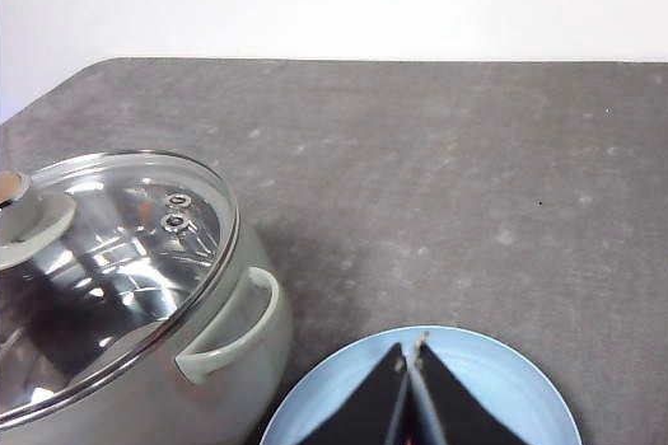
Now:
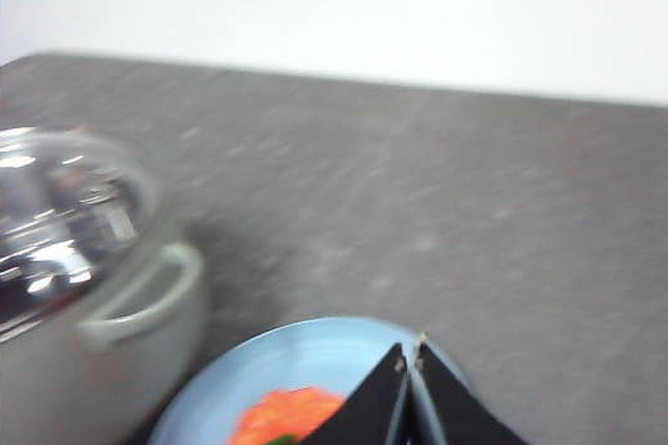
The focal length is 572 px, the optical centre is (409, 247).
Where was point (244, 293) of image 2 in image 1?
[324, 299]
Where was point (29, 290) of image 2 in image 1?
[118, 309]
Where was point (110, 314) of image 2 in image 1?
[203, 344]
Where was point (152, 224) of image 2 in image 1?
[230, 246]
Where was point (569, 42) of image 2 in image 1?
[647, 1]
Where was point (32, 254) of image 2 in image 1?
[117, 272]
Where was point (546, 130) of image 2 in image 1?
[627, 100]
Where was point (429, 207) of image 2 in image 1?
[506, 196]
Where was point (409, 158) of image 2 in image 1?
[479, 143]
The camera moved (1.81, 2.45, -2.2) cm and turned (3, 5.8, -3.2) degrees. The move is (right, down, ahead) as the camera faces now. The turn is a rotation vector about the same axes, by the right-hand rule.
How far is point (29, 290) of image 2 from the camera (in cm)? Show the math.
In image 1: (118, 309)
Lens distortion: small
Corrected for the turn = (118, 309) rotated by (-3, -5.8, 3.2) degrees = (34, 325)
Shift in y = 325 − 290 = 35 px
Pixels from centre = 325 − 247 = 78 px
Depth = (focal length × move down − pixels from centre × move ahead) / shift = (572 × 2.45 − 78 × (-2.2)) / 35 = (1401.4 − (-171.6)) / 35 = 1573 / 35 = 44.9 cm
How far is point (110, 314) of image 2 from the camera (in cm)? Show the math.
In image 1: (203, 344)
Lens distortion: small
Corrected for the turn = (203, 344) rotated by (-3, -5.8, 3.2) degrees = (126, 366)
Shift in y = 366 − 314 = 52 px
Pixels from centre = 366 − 247 = 119 px
Depth = (focal length × move down − pixels from centre × move ahead) / shift = (572 × 2.45 − 119 × (-2.2)) / 52 = (1401.4 − (-261.8)) / 52 = 1663.2 / 52 = 32.0 cm
